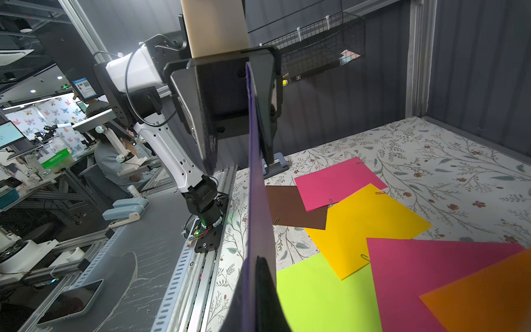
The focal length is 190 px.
shift to point the gripper at the orange sheet at column 469, row 301 = 29.6 cm right, 19.0 cm down.
sensor-to-orange sheet at column 469, row 301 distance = 26.1 cm.
